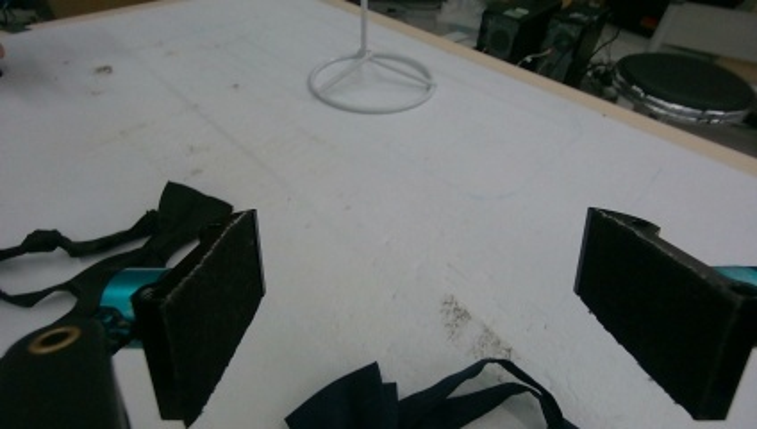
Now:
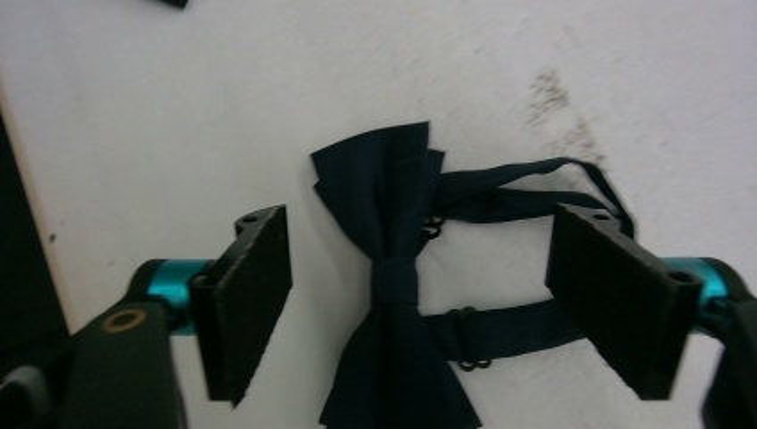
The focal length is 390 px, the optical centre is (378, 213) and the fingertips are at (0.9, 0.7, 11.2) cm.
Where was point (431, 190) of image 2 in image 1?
[394, 418]
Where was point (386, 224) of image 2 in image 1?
out of view
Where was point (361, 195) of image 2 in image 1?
out of view
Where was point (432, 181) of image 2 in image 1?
[393, 410]
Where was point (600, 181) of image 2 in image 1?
[516, 370]
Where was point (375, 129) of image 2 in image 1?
[335, 380]
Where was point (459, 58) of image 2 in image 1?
[383, 304]
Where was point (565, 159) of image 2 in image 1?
[484, 361]
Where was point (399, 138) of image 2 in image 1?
[358, 381]
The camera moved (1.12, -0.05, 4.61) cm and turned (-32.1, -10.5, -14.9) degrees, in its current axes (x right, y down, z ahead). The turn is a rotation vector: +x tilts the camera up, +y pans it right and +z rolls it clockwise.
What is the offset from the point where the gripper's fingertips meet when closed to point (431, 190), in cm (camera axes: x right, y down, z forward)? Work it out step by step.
In image 1: (394, 418)
Lens distortion: small
With the camera's turn undone = (394, 418) rotated by (32.1, 10.5, 14.9) degrees = (441, 193)
Parallax in x = 441 - 431 = 10 px
Pixels from centre = 441 - 378 = 63 px
Depth = (focal length * move right - pixels from centre * move ahead) / parallax = (390 * 1.12 - 63 * 4.61) / 10 = (436.8 - 290.43) / 10 = 146.37 / 10 = 14.6 cm
Right of the camera = (x - centre x) * depth / focal length = (431 - 378) * 14.6 / 390 = 2.0 cm
Down from the camera = (y - centre y) * depth / focal length = (190 - 213) * 14.6 / 390 = -0.9 cm
Offset = (right, down, depth) - fingertips = (2.0, -0.9, 14.6) - (0.9, 0.7, 11.2) = (1.1, -1.6, 3.4) cm
Would closing now pinch that exact spot? no
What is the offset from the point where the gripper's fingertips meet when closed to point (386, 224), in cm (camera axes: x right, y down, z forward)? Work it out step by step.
In image 1: out of view, so can't triangulate
Depth ~ 14.5 cm
Right of the camera = (x - centre x) * depth / focal length = (386 - 378) * 14.5 / 390 = 0.3 cm
Down from the camera = (y - centre y) * depth / focal length = (224 - 213) * 14.5 / 390 = 0.4 cm
Offset = (right, down, depth) - fingertips = (0.3, 0.4, 14.5) - (0.9, 0.7, 11.2) = (-0.6, -0.3, 3.3) cm
Would closing now pinch that exact spot? no
